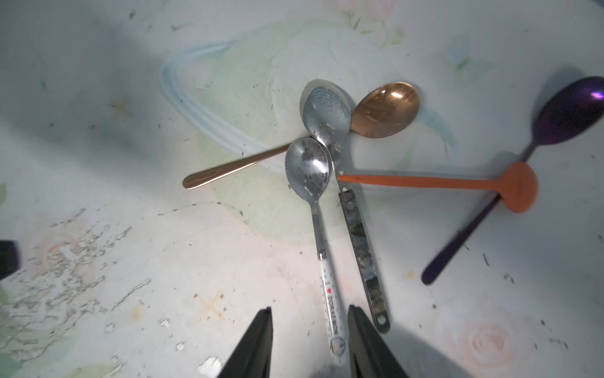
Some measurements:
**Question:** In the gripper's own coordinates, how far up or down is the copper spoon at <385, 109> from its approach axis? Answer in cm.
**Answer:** up: 6.6

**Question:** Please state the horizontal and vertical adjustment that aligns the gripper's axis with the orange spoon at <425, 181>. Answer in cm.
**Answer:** right: 10.5; up: 1.3

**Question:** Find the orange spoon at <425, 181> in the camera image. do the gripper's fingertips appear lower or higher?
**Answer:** Lower

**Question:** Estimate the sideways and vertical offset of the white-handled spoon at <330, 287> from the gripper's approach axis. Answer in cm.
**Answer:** right: 2.4; down: 6.5

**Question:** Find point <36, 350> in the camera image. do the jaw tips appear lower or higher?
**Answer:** Higher

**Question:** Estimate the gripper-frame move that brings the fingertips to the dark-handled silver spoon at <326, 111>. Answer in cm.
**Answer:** right: 2.1; up: 6.3; forward: 13.9

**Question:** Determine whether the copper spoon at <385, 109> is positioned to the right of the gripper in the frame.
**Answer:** Yep

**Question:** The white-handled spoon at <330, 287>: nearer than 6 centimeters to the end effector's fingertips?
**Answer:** Nope

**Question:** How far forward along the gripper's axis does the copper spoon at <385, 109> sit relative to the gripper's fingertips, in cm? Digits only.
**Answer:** 12.7

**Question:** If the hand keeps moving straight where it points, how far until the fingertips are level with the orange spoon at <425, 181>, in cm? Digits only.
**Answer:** 10.7

